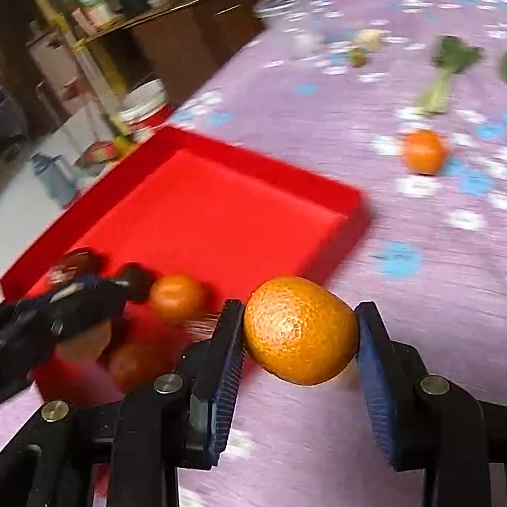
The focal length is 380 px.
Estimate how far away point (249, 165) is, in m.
0.303
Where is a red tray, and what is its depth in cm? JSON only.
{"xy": [227, 216], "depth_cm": 29.6}
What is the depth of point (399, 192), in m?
0.264
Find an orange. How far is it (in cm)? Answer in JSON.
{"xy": [300, 331], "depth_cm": 10.2}
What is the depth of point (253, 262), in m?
0.256
